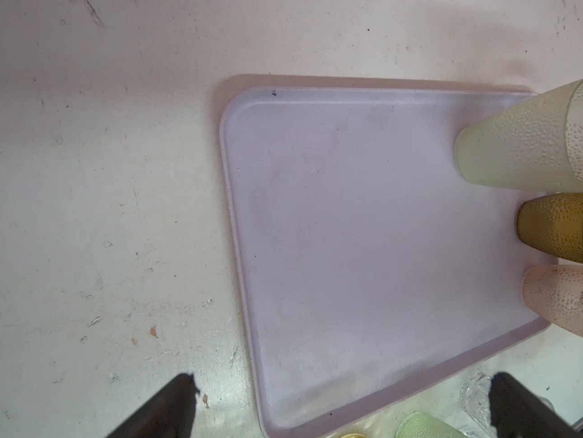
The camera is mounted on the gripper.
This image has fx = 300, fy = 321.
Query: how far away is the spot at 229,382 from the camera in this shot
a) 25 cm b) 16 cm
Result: a
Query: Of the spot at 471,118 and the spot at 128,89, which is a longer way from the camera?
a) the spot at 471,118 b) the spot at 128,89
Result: a
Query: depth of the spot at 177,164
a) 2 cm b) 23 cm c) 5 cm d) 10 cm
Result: b
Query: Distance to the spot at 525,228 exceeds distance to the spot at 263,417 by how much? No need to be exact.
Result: 7 cm
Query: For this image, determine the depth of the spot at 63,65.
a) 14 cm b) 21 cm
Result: b
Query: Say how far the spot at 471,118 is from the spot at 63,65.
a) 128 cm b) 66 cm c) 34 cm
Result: c
